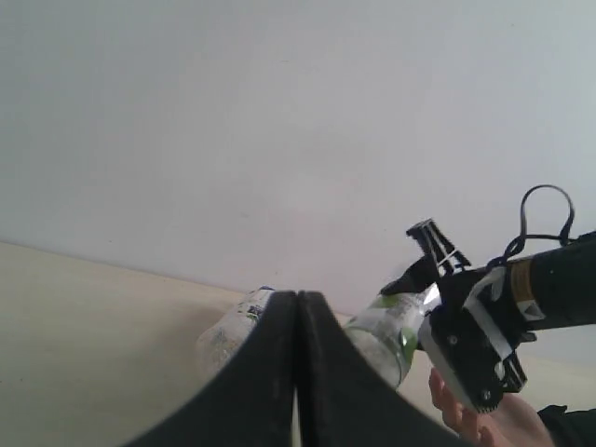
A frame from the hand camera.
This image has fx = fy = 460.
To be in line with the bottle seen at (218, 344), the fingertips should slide 0.085 m to the left.
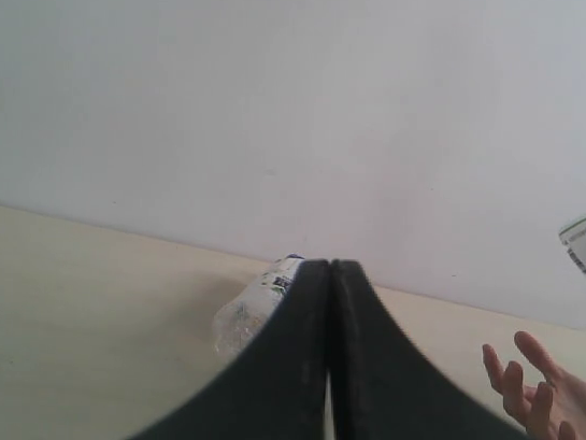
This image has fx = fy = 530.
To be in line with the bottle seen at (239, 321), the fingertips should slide 0.086 m to the left.
